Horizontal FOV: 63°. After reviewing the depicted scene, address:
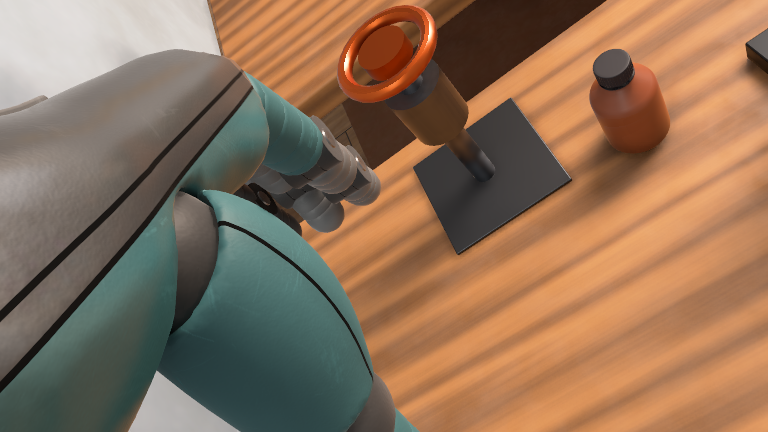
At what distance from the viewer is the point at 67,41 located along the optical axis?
171.8cm

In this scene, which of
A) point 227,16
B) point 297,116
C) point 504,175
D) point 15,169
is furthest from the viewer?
point 227,16

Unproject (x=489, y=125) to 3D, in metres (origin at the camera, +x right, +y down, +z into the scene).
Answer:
(0.137, -0.118, 0.811)

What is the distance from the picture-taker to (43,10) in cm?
170.8

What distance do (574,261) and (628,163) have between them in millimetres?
126

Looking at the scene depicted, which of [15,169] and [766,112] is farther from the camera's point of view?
[766,112]

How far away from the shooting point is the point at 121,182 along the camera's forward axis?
76 mm

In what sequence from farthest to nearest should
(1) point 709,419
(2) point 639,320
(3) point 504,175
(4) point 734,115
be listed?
(3) point 504,175 → (4) point 734,115 → (2) point 639,320 → (1) point 709,419

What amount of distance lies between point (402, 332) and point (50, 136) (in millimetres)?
694

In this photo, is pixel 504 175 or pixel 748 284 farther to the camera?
pixel 504 175

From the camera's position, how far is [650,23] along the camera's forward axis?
755 millimetres

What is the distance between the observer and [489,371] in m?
0.669

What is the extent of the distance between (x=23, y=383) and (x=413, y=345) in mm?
694

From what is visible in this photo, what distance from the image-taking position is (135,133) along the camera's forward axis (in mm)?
86

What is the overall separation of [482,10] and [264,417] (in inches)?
64.23

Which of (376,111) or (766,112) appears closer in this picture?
(766,112)

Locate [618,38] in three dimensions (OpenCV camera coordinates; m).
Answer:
(0.290, -0.219, 0.771)

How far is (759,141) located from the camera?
62.4cm

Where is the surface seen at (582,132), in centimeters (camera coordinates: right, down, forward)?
(23.5, -9.9, 73.8)

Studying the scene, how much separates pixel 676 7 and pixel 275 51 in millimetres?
704

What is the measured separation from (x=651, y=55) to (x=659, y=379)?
0.380 meters

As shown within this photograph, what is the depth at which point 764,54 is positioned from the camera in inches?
24.99

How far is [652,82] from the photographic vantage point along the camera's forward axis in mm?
624
